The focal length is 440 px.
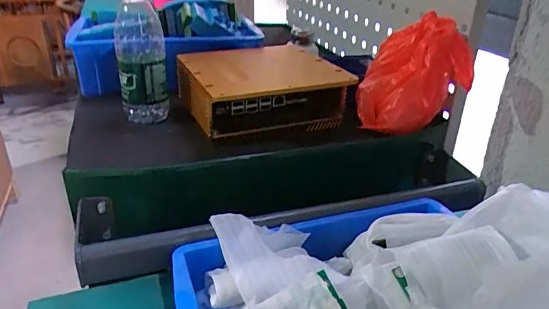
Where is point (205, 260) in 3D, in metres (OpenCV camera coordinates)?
(-0.066, 0.101, 0.421)

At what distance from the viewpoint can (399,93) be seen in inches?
20.35

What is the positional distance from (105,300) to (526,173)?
531 mm

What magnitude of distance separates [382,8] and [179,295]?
0.523 metres

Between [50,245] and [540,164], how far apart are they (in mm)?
1593

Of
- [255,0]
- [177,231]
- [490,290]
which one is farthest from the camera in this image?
[255,0]

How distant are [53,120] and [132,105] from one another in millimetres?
2330

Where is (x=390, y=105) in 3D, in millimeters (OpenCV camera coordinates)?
(135, -57, 519)

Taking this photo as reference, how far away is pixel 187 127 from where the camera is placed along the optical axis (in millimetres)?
581

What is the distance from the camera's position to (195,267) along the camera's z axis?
418 mm

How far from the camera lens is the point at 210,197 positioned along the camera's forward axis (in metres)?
0.527

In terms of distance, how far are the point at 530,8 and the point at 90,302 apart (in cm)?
59.8

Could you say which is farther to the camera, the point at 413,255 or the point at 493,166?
the point at 493,166

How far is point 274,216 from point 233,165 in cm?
7.9

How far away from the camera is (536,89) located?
1.760ft

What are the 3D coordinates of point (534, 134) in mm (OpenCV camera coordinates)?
(321, -24, 546)

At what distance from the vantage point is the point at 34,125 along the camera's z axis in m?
2.509

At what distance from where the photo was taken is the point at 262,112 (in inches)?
20.55

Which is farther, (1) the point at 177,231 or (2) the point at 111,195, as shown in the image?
(2) the point at 111,195

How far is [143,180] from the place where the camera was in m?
0.464

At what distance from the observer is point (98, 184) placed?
0.458 m

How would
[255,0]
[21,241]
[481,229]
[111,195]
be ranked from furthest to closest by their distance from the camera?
1. [21,241]
2. [255,0]
3. [111,195]
4. [481,229]

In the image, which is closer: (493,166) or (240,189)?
(240,189)
